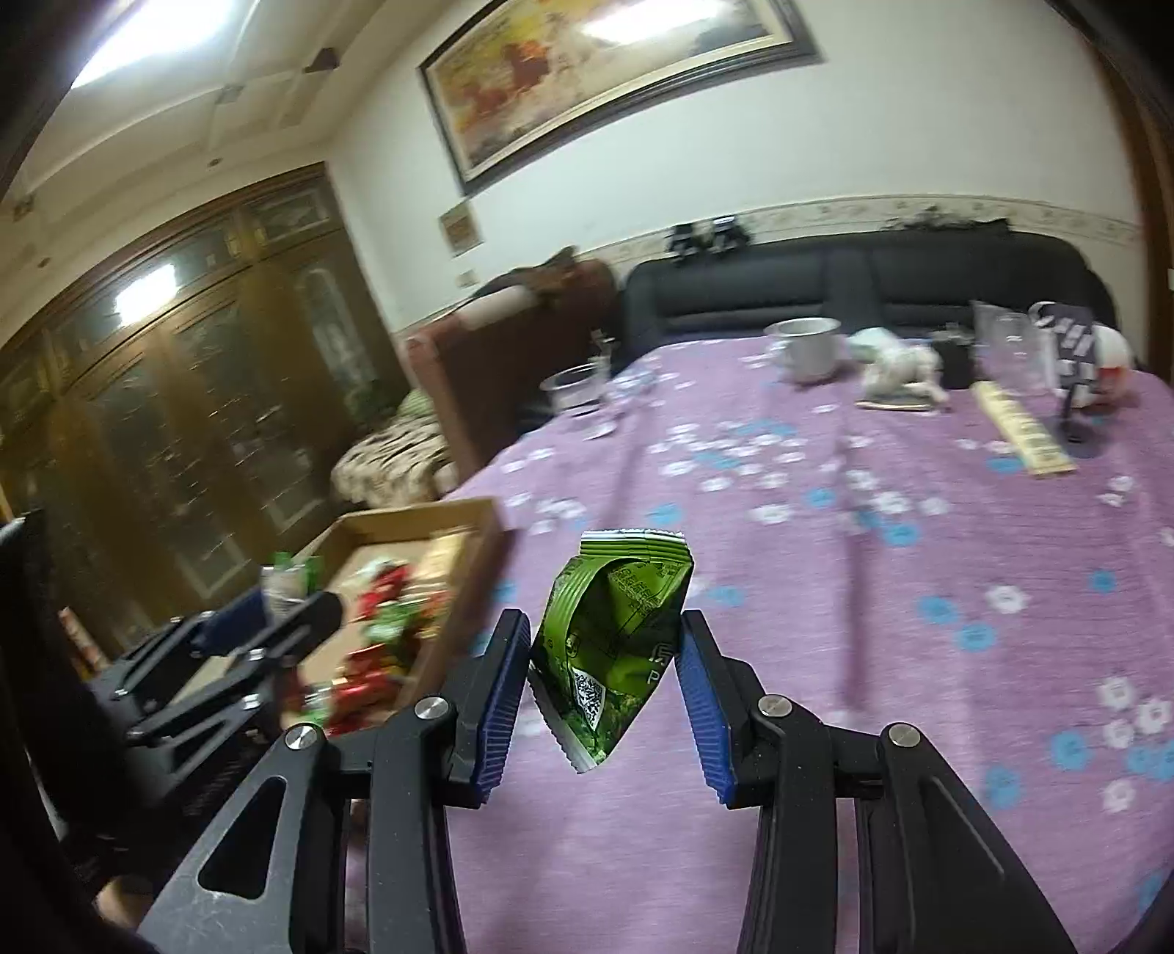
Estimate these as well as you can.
Loading items starting from the right side of the image, is the green packet at x=609, y=634 loaded after or before the white mug at x=805, y=346?
after
Placing cropped thumbnails of the white mug at x=805, y=346 and the green packet at x=609, y=634 side by side in their original left-to-right order, which would be at the left end, the white mug at x=805, y=346 or the green packet at x=609, y=634?
the green packet
If the white mug at x=805, y=346 gets picked up only if it is not closer to the camera than the green packet at x=609, y=634, does the white mug at x=805, y=346 get picked up?
yes
If this scene were split into depth-ordered layers for compositing, would the layer for the green packet at x=609, y=634 sit below the layer for the white mug at x=805, y=346?
no
